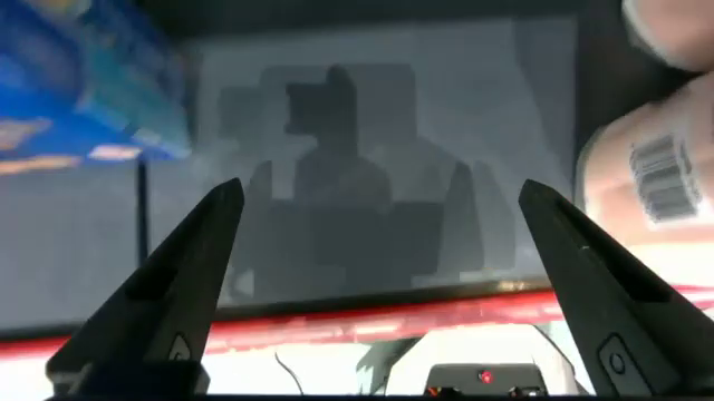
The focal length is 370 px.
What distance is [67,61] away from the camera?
102mm

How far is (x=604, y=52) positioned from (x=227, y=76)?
0.652ft

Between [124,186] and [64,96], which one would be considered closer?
[64,96]

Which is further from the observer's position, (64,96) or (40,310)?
(40,310)

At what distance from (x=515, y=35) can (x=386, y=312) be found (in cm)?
16.0

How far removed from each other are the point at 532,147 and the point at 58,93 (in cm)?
19.3

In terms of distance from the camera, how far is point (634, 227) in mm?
148

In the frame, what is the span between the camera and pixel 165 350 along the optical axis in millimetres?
73

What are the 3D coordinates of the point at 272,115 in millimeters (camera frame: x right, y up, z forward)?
(-44, 47, 187)

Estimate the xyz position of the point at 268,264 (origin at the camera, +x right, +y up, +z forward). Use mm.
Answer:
(-43, -28, 175)

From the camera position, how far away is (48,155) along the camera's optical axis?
14.8 cm

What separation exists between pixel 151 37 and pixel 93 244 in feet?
0.329

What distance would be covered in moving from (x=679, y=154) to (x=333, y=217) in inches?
5.28

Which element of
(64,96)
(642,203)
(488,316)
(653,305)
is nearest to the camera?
(653,305)

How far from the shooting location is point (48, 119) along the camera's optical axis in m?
0.114

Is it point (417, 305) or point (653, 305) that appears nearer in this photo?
point (653, 305)

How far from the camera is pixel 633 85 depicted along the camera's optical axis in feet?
0.628

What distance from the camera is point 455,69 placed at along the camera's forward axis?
0.629 feet

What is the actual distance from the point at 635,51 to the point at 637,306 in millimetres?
179

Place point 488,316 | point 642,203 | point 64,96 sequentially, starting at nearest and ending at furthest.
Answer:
point 64,96
point 642,203
point 488,316

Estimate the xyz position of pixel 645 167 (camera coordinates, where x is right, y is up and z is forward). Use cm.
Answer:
(10.6, 1.4, 13.5)

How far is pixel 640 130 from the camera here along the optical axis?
0.143 metres

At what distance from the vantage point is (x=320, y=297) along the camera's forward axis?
0.174 metres
